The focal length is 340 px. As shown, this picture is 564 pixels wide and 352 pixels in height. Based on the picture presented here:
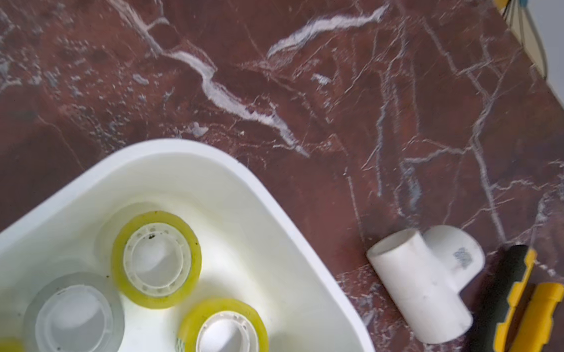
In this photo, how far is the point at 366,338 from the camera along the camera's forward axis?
16.1 cm

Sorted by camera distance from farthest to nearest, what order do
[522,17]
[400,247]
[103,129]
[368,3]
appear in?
[522,17] → [368,3] → [400,247] → [103,129]

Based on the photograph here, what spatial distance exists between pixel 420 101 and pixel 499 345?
0.589 feet

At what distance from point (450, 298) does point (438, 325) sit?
1.7 cm

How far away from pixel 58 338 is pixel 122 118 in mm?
119

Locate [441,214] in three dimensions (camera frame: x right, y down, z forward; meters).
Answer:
(0.119, 0.030, 0.297)

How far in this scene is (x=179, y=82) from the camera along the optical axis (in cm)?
21.5

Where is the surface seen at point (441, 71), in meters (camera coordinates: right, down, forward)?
(0.131, -0.083, 0.336)

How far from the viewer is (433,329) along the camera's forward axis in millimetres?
228

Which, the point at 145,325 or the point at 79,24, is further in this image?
the point at 79,24

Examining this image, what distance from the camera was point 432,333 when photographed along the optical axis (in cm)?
22.9

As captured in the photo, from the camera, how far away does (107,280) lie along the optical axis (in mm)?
151

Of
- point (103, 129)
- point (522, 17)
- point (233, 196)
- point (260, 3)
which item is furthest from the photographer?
point (522, 17)

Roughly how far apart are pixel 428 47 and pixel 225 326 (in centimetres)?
28.2

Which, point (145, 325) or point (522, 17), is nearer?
point (145, 325)

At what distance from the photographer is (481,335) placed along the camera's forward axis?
10.71 inches

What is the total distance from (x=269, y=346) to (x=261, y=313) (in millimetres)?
19

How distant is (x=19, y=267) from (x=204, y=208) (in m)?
0.098

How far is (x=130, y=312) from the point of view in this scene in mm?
166

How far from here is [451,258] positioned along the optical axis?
0.784ft

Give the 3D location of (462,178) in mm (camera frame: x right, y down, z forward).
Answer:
(142, 4, 318)

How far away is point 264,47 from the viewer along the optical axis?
25.4 centimetres

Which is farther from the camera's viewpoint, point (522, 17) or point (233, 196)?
point (522, 17)
